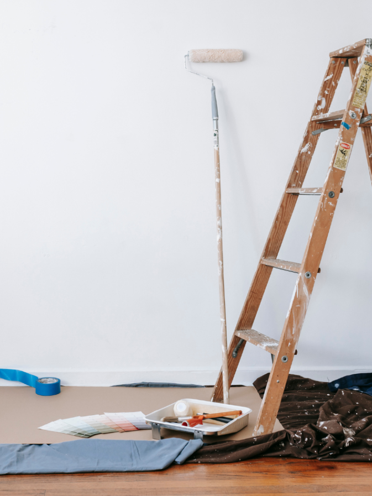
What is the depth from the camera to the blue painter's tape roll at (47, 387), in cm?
218.6
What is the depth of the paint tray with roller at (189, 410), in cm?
179.8
